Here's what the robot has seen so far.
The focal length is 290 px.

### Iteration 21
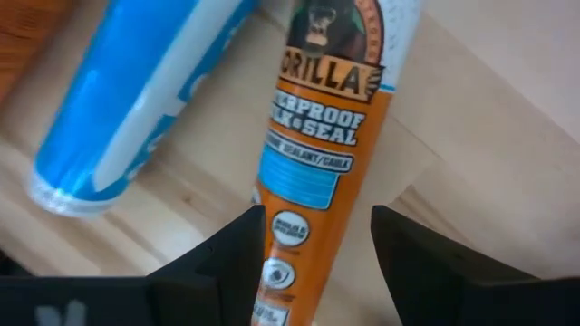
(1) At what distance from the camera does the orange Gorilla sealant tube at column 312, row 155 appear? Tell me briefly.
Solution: About 11.4 cm.
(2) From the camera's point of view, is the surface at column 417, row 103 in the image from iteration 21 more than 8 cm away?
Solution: yep
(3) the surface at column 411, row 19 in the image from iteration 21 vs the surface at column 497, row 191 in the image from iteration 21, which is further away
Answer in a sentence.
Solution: The farther one is the surface at column 497, row 191 in the image from iteration 21.

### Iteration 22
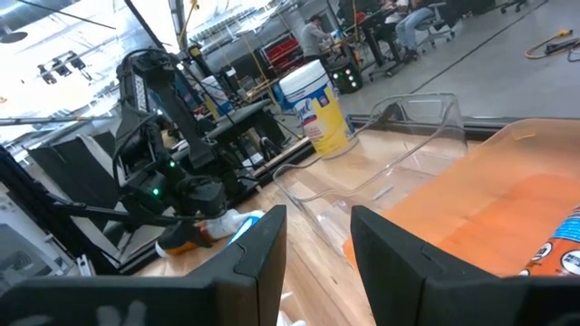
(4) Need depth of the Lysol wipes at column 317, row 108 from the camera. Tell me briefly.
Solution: About 65.3 cm.
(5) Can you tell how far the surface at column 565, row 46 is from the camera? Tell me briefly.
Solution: Approximately 260.2 cm.
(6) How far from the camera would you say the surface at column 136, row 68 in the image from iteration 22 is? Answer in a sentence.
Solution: The depth is 58.5 cm.

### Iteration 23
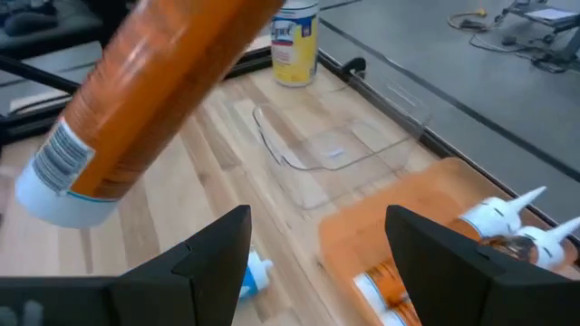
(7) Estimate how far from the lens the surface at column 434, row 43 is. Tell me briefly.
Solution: Estimated at 280.0 cm.
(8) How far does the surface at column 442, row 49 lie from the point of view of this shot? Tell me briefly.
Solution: 270.9 cm, roughly.
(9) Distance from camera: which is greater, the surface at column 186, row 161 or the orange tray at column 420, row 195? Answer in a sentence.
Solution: The surface at column 186, row 161 lies farther out.
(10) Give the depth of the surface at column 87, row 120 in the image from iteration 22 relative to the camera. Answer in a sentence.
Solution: Its depth is about 475.9 cm.
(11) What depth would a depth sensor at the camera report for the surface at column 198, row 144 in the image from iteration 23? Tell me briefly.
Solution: Maybe 58.1 cm.
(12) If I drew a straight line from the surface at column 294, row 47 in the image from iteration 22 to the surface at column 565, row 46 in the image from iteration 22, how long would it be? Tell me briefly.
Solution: Somewhere around 333.0 cm.
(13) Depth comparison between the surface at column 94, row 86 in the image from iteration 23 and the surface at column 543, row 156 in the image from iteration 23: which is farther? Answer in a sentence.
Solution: The surface at column 543, row 156 in the image from iteration 23, it's more distant.
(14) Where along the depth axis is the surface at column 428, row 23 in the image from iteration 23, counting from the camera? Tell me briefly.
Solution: 310.1 cm or so.
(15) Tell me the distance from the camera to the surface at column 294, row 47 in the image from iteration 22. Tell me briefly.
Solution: About 476.4 cm.
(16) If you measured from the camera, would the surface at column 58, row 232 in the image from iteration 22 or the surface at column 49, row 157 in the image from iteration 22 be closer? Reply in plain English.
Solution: Closer: the surface at column 58, row 232 in the image from iteration 22
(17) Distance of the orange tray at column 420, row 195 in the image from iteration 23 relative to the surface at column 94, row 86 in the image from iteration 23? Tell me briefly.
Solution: Roughly 45.1 cm in a straight line.
